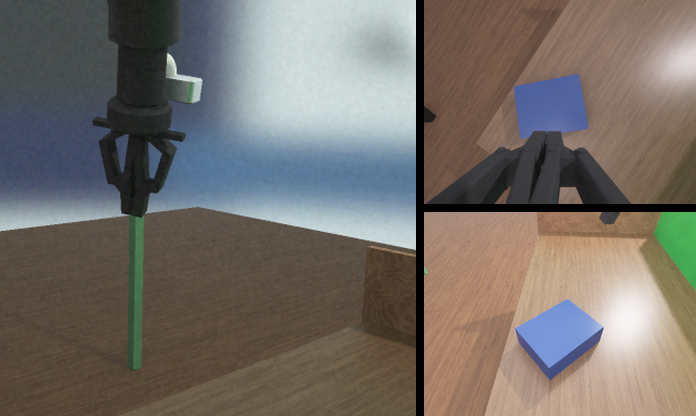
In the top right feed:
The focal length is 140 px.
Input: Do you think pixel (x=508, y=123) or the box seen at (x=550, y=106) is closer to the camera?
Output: the box seen at (x=550, y=106)
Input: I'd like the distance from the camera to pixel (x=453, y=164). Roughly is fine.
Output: 123 cm
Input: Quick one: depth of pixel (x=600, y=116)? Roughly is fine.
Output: 46 cm
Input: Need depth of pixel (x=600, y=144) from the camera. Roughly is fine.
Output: 46 cm
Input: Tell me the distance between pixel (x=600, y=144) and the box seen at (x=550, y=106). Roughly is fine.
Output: 21 cm
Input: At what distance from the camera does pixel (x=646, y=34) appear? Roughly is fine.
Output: 47 cm
